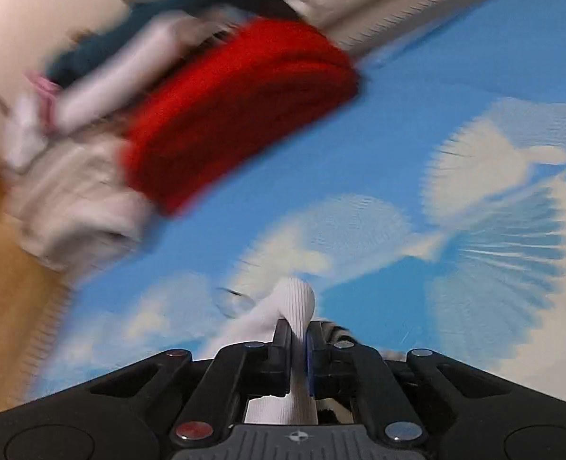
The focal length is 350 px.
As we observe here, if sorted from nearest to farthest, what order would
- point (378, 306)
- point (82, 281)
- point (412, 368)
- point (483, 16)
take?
point (412, 368), point (378, 306), point (483, 16), point (82, 281)

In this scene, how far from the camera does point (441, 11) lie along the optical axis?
2.708ft

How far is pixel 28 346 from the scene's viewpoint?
3.089 ft

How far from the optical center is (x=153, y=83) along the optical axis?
795mm

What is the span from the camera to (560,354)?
0.179 metres

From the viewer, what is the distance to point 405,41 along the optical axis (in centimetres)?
78.5

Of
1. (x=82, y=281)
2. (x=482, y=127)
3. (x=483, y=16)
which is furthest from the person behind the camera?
(x=82, y=281)

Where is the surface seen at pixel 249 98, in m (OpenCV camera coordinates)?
(-0.071, -0.270, 0.696)

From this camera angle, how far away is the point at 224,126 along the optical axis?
0.744 meters

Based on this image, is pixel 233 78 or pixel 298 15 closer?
pixel 233 78

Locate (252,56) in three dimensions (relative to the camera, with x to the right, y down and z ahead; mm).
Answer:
(-65, -354, 666)

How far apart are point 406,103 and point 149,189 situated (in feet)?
2.046

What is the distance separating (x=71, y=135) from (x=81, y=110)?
7.4 centimetres

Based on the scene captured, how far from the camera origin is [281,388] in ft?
0.300

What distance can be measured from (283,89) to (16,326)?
3.659ft

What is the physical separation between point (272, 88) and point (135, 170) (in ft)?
1.239

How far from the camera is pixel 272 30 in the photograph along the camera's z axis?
738mm

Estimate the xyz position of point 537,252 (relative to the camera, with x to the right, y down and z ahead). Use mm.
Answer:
(215, 16, 246)

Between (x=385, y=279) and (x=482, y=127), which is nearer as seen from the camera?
(x=385, y=279)

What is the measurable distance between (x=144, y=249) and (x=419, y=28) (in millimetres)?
958

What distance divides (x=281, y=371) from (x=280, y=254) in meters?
0.399

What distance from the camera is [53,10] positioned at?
1.003m

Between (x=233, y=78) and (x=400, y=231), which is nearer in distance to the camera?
(x=400, y=231)
